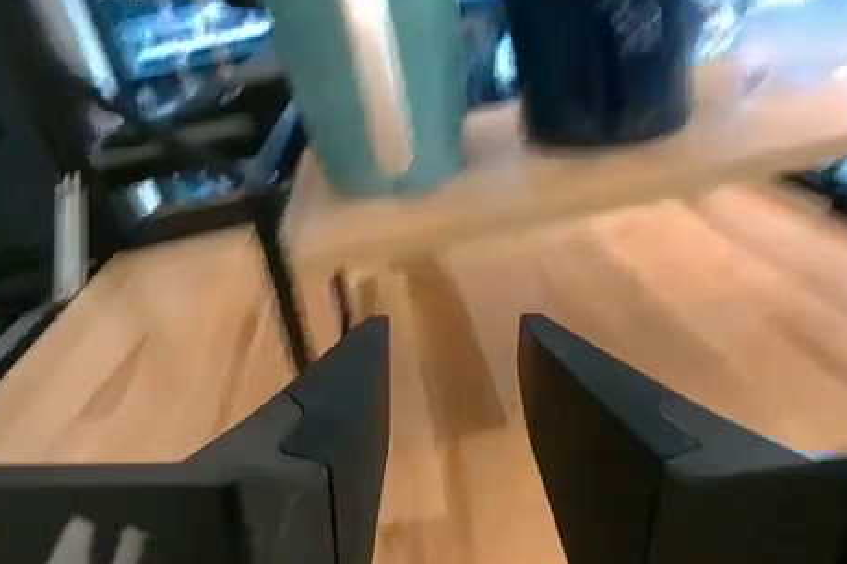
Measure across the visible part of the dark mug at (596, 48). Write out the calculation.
Real size ≈ 7.8 cm
Edge pixels: (516, 57), (688, 39)
Size in the image = √((688 - 516)² + (57 - 39)²) = 173 px
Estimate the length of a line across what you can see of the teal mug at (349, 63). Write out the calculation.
Real size ≈ 8.4 cm
Edge pixels: (286, 71), (461, 50)
Size in the image = √((461 - 286)² + (71 - 50)²) = 176 px
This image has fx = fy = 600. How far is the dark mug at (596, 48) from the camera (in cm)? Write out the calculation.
Distance from the camera = focal length · real size / size in the image = 600 · 7.8 / 173 = 27.1 cm
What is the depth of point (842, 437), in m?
0.287
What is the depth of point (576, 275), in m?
0.479
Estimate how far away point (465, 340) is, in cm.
42.9
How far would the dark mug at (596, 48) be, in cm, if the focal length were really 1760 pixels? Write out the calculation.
Distance from the camera = focal length · real size / size in the image = 1760 · 7.8 / 173 = 79.4 cm
